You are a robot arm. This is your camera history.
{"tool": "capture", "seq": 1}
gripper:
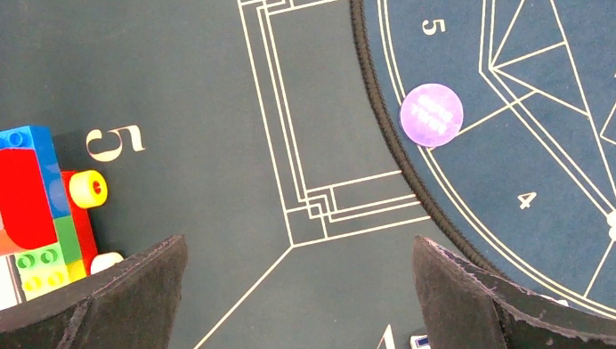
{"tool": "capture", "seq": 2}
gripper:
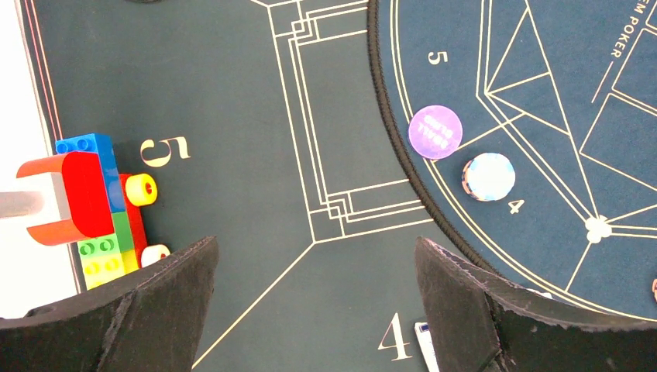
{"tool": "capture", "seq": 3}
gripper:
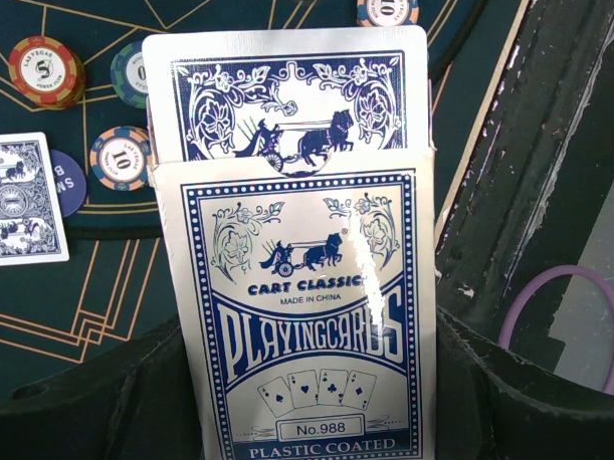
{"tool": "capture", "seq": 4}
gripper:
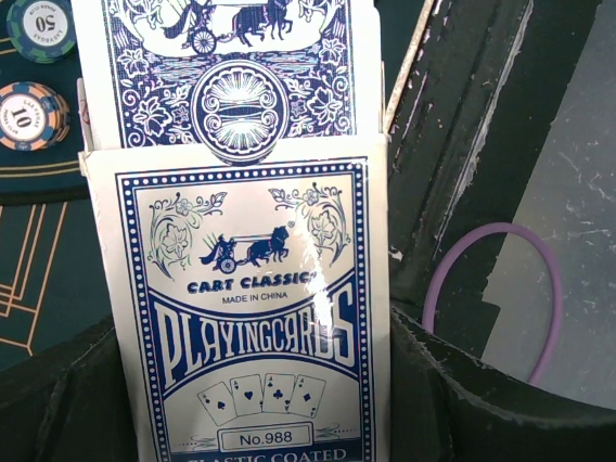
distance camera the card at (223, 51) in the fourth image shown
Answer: 9.7 cm.
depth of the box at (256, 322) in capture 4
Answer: 10.6 cm.
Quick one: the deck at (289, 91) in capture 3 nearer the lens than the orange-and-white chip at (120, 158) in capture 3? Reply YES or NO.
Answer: YES.
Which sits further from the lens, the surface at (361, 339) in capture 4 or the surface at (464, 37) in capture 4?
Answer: The surface at (464, 37) in capture 4.
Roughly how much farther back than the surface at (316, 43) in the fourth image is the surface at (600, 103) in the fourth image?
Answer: 24.4 cm.
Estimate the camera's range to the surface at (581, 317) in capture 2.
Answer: 6.3 cm.
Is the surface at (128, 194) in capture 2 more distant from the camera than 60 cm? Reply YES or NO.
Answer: NO.
